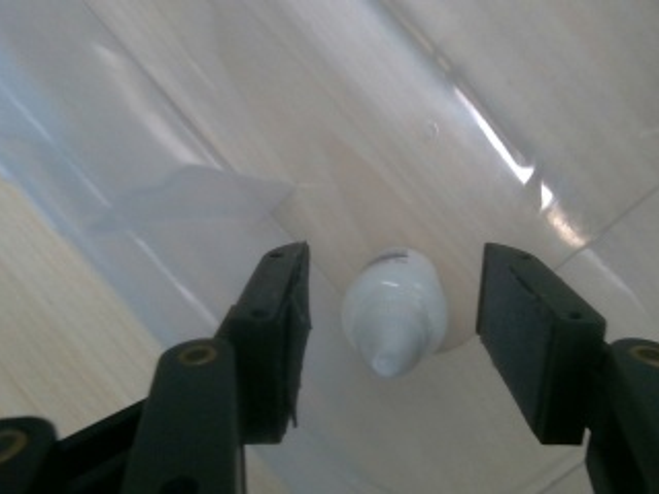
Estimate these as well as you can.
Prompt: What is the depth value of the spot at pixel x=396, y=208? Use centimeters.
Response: Estimated at 17.7 cm.

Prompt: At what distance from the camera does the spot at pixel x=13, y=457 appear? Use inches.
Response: That's 2.1 in.

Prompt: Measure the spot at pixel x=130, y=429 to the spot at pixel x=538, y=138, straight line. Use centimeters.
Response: Approximately 16.2 cm.

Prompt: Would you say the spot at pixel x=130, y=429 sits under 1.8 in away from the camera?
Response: No.

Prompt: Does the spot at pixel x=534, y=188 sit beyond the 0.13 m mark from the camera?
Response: Yes.

